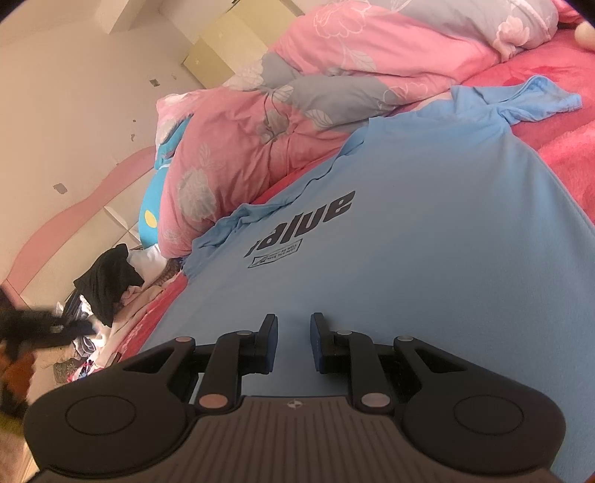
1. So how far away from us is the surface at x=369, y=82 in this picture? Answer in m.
0.362 m.
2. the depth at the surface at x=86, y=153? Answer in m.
1.148 m.
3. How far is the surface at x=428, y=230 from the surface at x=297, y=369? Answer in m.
0.105 m.
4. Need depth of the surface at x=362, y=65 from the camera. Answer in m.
0.356 m.
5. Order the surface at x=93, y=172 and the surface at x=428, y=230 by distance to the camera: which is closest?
The surface at x=428, y=230.
